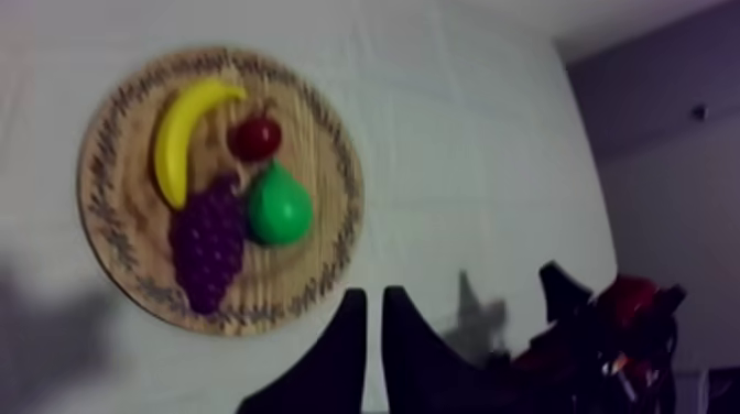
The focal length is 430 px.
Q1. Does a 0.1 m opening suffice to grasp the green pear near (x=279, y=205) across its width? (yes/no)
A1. Yes

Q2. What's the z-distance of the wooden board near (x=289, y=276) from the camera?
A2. 0.449 m

